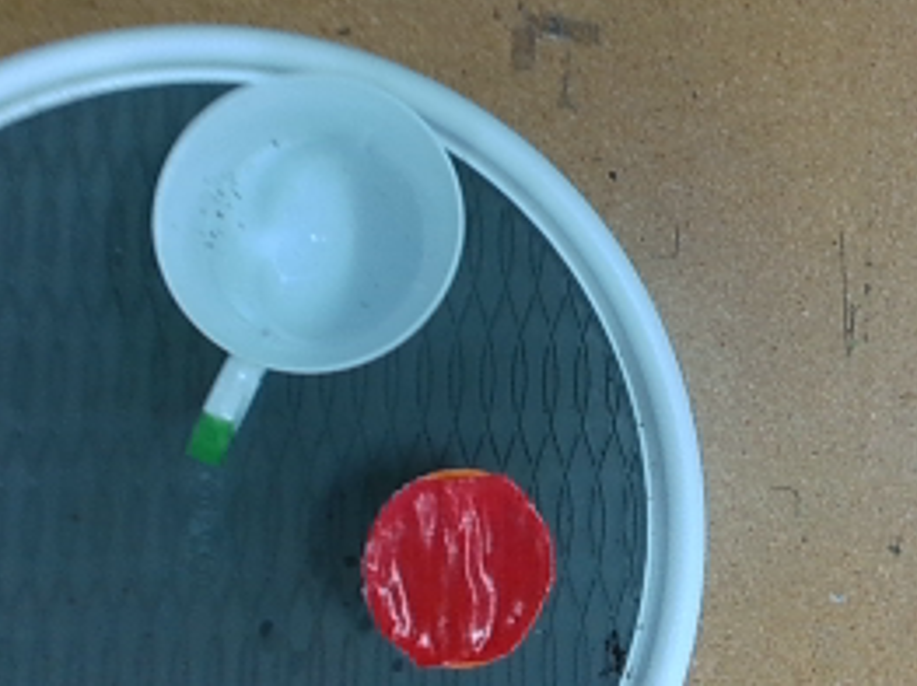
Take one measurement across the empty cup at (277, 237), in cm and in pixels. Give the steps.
Actual span ≈ 7.3 cm
Edges: (171, 292), (445, 152)
Apparent span = √((445 − 171)² + (292 − 152)²) = 308 px
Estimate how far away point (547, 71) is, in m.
0.53
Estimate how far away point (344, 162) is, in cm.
32.3
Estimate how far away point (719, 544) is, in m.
0.52
